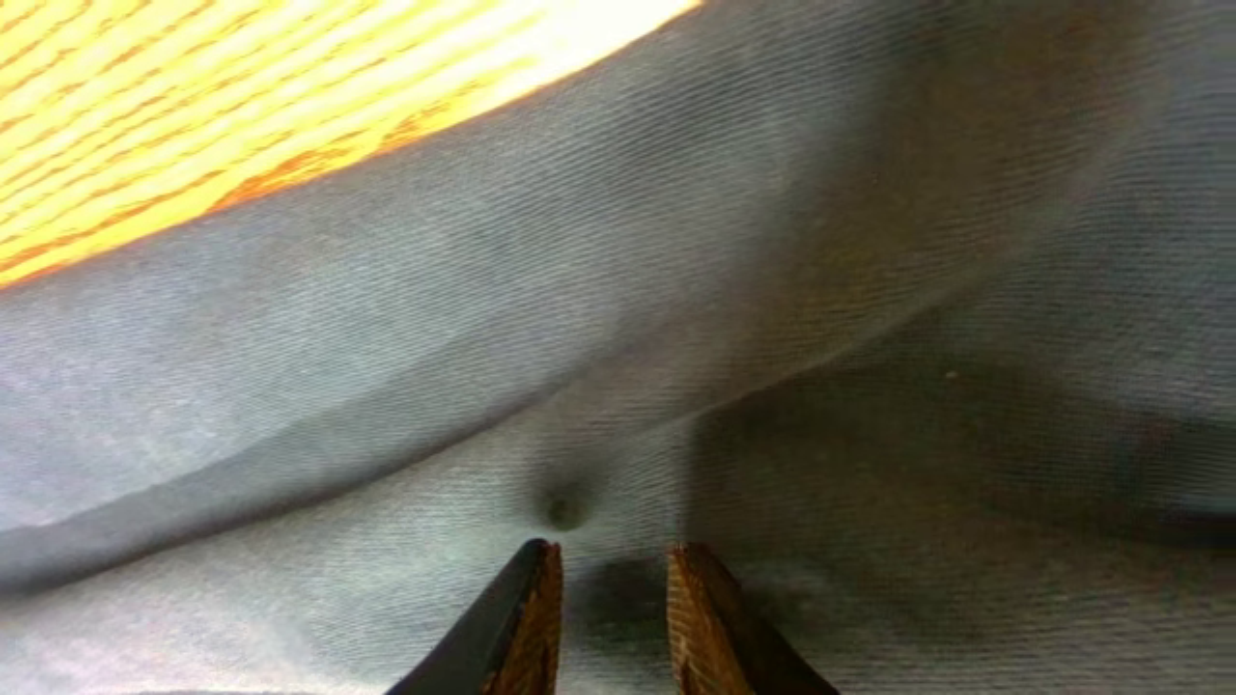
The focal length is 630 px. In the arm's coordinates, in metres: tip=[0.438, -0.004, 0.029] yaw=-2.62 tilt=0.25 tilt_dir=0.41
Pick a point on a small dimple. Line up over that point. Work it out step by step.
Small dimple: pixel (564, 508)
Where the gripper would land: (628, 526)
Offset right in the image ≈ -0.012 m
Offset up in the image ≈ 0.001 m
Image right, in the arm's axes = (cos(yaw), sin(yaw)) = (cos(-2.62), sin(-2.62)) = (-0.867, -0.498)
Image up, in the arm's axes = (-sin(yaw), cos(yaw)) = (0.498, -0.867)
Move = offset right × image right + offset up × image up = -0.012 × (-0.867, -0.498) + 0.001 × (0.498, -0.867) = (0.011, 0.005) m
Target = tip + move = (0.438, -0.004) + (0.011, 0.005) = (0.449, 0.001) m
Distance to move = √(0.011² + 0.005²) = 0.012 m
Lined up before the move (within 0.02 m)? 0.012 < 0.02, so yes
